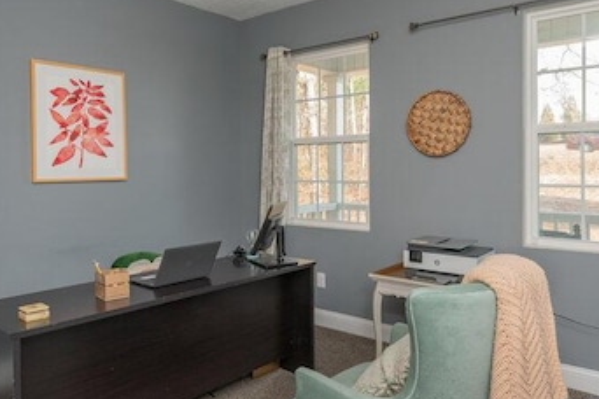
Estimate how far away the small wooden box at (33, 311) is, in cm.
194.3
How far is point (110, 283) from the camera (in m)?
2.279
